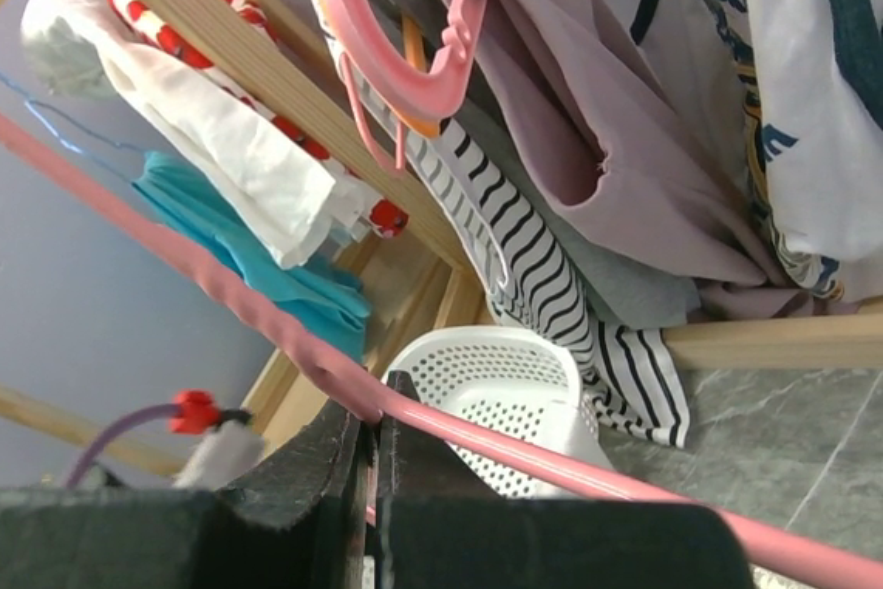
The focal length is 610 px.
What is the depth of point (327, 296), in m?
0.645
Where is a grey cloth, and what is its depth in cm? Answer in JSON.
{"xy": [633, 294], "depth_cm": 44.8}
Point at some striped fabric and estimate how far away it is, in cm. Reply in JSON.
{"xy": [531, 282], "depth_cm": 42.3}
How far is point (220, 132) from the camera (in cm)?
49.2
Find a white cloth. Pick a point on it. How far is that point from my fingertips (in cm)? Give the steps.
Where the fingertips would meet: at (377, 386), depth ≈ 14.9 cm
White cloth: at (286, 197), depth ≈ 49.7 cm
Ahead = object depth − fingertip depth = 49.7 − 14.9 = 34.8 cm
Right of the fingertips ≈ -8.7 cm
Down from the fingertips ≈ -11.1 cm
Straight-line distance = √(ahead² + right² + down²) = √(34.8² + (-8.7)² + (-11.1)²) = 37.5 cm
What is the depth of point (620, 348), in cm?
50.8
